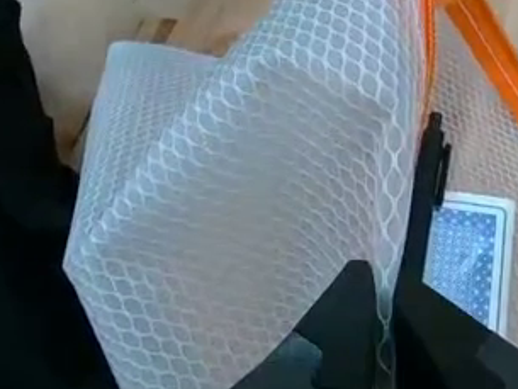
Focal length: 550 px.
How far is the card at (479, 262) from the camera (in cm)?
23.9
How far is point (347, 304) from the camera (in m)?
0.083
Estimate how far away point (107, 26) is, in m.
0.322
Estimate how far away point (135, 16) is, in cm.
32.4
